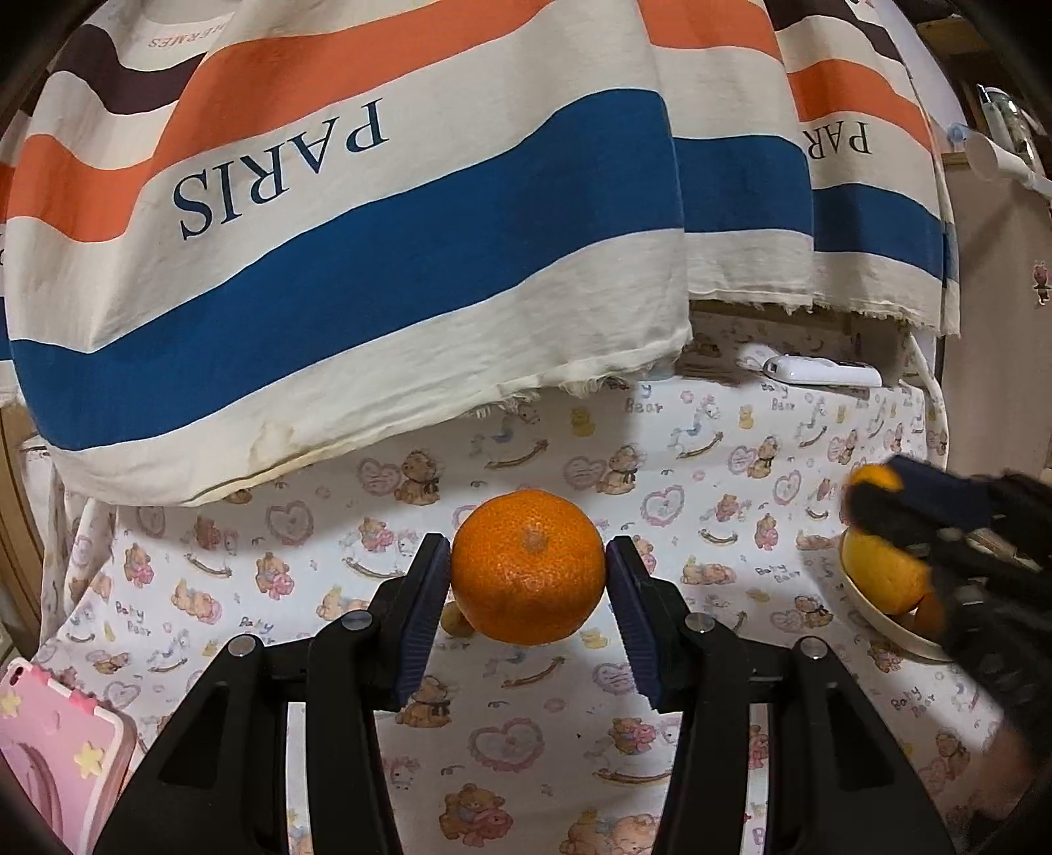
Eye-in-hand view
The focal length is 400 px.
Which has the lower depth value, the white bear-print table cover at <538, 749> or the small fruit at <527, 580>?
Answer:
The small fruit, by the look of it.
Find the true width of the small fruit at <527, 580>.
Answer:
Probably around 44 mm.
